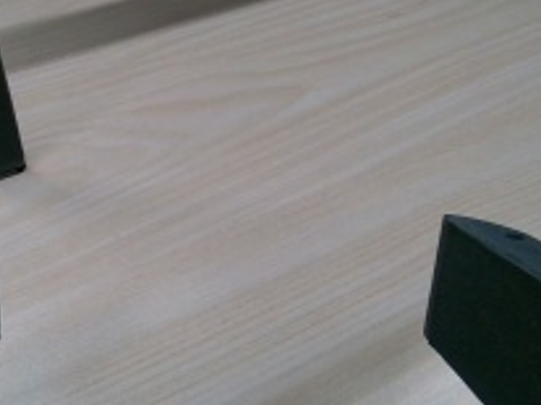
Is point [390, 401] at less than 8 cm from the camera? Write 1 for yes and 0 for no. 0
Which has the lower depth value, point [116, 116] or point [346, 74]? point [116, 116]
Please tell me the depth of point [205, 390] as seen from the camera. (Unit: centimetres) 14.3
